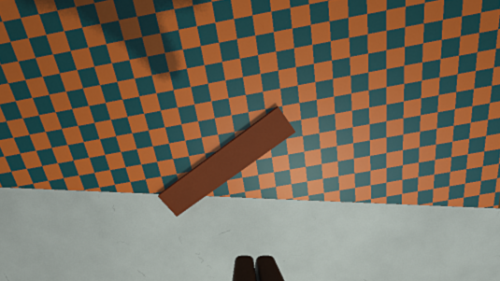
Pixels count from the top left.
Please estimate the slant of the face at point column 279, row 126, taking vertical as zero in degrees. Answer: 90
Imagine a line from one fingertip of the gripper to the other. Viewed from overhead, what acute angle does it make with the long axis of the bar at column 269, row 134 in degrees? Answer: 37
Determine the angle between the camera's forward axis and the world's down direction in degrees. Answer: 15
